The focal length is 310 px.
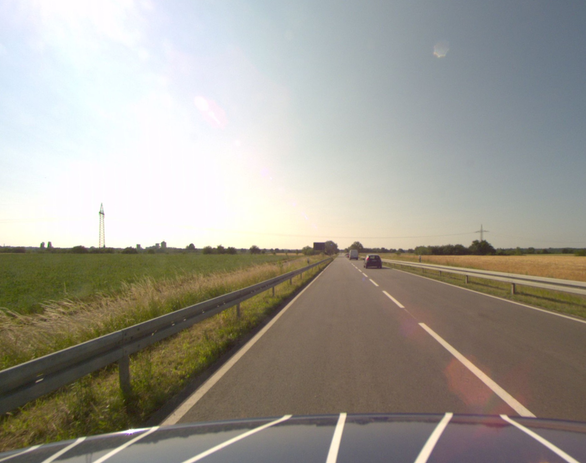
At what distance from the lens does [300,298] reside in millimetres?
11894

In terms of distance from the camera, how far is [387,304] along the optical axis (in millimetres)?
9643

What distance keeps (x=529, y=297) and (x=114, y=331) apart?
39.0 feet

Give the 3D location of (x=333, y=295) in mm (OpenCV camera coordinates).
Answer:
(1752, 2568, 12445)

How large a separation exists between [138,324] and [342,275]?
17022 millimetres

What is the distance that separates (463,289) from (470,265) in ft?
72.6

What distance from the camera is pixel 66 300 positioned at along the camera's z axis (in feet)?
46.1

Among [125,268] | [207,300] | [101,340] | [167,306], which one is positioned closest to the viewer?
[101,340]

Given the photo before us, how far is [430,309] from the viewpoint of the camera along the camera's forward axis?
8.25 metres

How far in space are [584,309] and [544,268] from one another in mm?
21150

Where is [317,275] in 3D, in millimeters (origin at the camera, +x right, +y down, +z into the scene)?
(2068, 3344, 23582)

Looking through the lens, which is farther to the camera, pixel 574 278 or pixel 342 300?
pixel 574 278

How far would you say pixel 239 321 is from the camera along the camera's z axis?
7710 millimetres

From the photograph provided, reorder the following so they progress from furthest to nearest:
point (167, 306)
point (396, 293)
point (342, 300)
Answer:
point (396, 293)
point (342, 300)
point (167, 306)

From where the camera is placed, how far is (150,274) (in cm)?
2726

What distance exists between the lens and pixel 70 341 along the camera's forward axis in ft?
20.4

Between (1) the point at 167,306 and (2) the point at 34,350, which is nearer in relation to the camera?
(2) the point at 34,350

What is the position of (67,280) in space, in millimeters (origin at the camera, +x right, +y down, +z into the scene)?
(-12993, 2968, 20874)

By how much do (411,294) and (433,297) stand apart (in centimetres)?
106

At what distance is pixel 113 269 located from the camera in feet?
105

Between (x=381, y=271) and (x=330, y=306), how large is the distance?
17002 millimetres

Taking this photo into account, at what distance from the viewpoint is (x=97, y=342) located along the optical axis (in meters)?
6.05

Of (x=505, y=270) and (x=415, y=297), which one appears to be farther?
(x=505, y=270)
